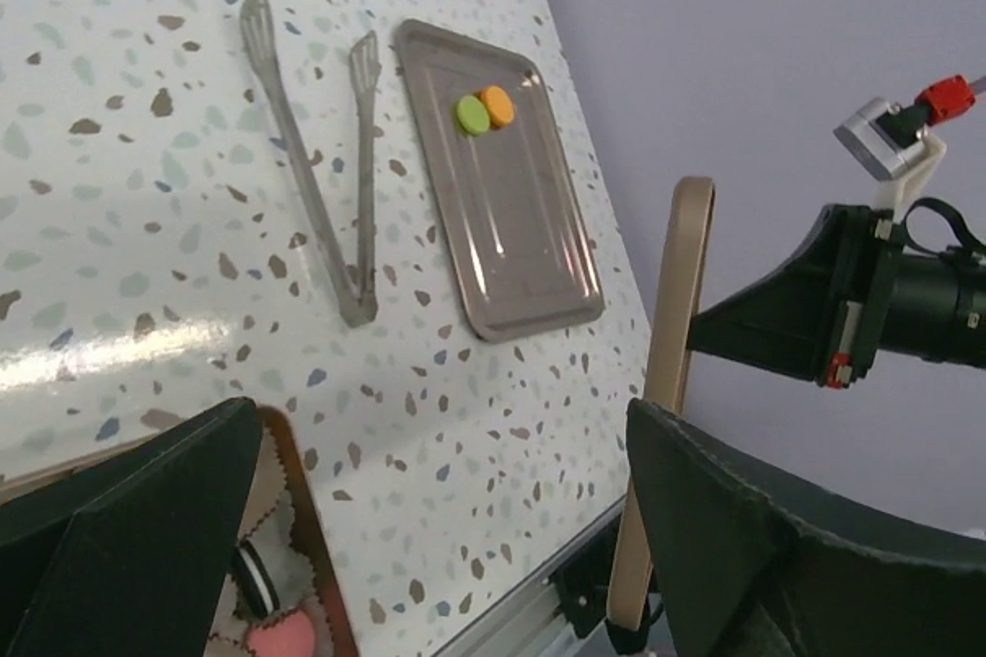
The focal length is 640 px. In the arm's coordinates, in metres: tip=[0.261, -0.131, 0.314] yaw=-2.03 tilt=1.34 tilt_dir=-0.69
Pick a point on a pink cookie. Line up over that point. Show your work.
Pink cookie: at (286, 648)
Spot straight below the gripper: (67, 502)
Offset right in the picture ≈ 0.134 m
Offset up in the picture ≈ -0.078 m
Picture right, in the arm's axes = (cos(yaw), sin(yaw)) = (cos(-2.03), sin(-2.03)) = (-0.443, -0.896)
Picture up, in the arm's axes = (-sin(yaw), cos(yaw)) = (0.896, -0.443)
Move = offset right * picture right + offset up * picture up = 0.134 * (-0.443, -0.896) + (-0.078) * (0.896, -0.443) = (-0.129, -0.086) m
Goal = tip + move = (0.261, -0.131) + (-0.129, -0.086) = (0.132, -0.217) m
Length of the move = sqrt((-0.129)^2 + (-0.086)^2) = 0.155 m
Lined up before the move (within 0.02 m)? 0.155 >= 0.02, so no
